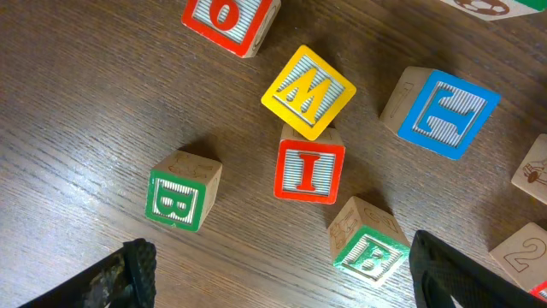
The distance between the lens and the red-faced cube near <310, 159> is 13 centimeters.
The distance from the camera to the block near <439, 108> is 11 centimeters.
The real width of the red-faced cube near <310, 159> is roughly 3 centimeters.
